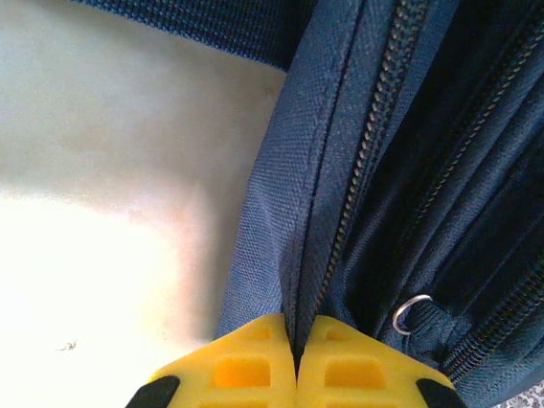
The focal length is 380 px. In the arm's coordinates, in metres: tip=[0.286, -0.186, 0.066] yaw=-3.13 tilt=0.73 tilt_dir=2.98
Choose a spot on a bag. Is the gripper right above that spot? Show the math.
Bag: pixel (425, 206)
Where the gripper would land: (255, 295)
Gap right in the picture ~ 0.054 m
Gap up in the picture ~ 0.015 m
Picture right, in the arm's axes = (cos(yaw), sin(yaw)) = (cos(-3.13), sin(-3.13)) = (-1.000, -0.012)
Picture up, in the arm's axes = (-sin(yaw), cos(yaw)) = (0.012, -1.000)
Move = gap right * picture right + gap up * picture up = 0.054 * (-1.000, -0.012) + 0.015 * (0.012, -1.000) = (-0.054, -0.016) m
Target = tip + move = (0.286, -0.186) + (-0.054, -0.016) = (0.232, -0.202) m
Distance to move = sqrt((-0.054)**2 + (-0.016)**2) = 0.056 m
Lined up (within 0.02 m)? 0.056 >= 0.02, so no
